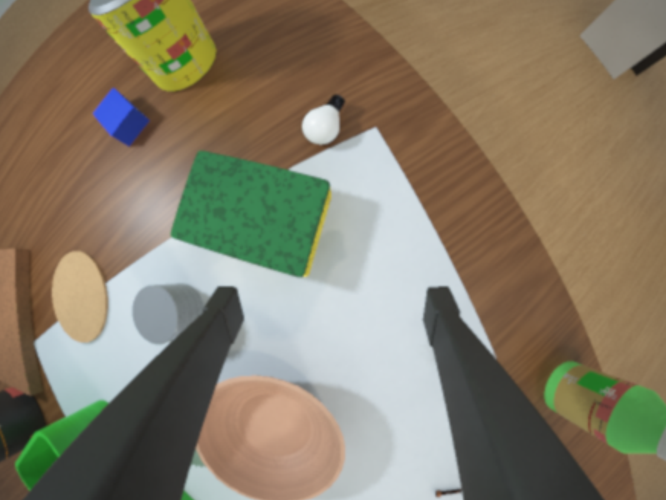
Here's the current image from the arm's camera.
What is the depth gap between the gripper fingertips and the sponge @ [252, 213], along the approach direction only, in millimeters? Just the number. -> 83
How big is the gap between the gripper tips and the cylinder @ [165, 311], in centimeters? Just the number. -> 12.9
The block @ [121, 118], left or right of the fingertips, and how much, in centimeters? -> 18.8 to the left
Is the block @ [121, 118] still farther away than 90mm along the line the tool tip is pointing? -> yes
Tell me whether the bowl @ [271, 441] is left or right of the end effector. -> left
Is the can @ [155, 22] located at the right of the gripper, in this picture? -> no
